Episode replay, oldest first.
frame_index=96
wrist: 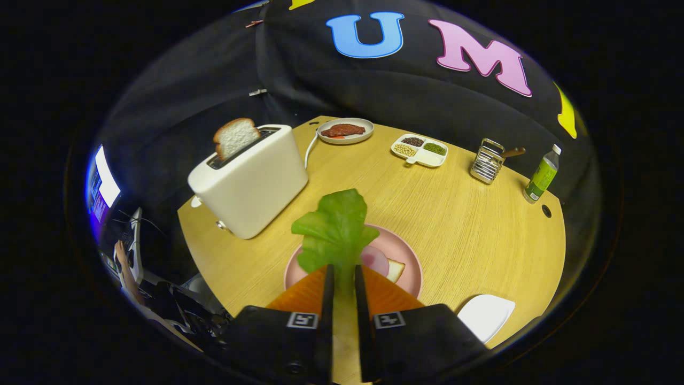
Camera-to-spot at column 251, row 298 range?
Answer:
218 millimetres
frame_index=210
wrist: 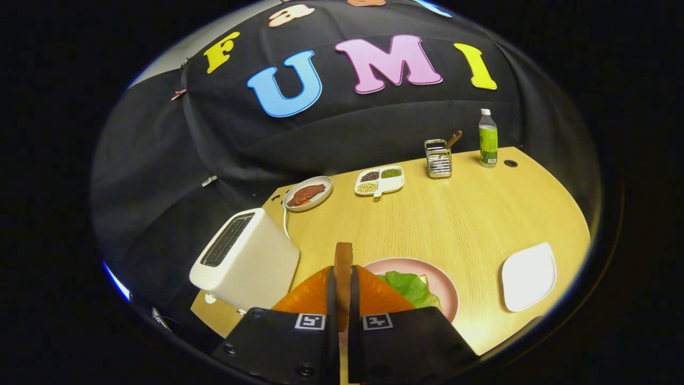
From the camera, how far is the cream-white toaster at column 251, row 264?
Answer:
221 millimetres
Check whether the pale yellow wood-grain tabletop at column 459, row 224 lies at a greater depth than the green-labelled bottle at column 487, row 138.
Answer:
Nope
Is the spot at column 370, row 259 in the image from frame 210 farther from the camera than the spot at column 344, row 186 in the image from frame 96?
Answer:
Nope
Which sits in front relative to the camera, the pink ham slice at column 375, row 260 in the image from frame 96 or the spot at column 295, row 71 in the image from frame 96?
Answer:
The pink ham slice at column 375, row 260 in the image from frame 96
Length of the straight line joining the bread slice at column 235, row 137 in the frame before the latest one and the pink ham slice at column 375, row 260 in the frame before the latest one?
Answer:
327 millimetres
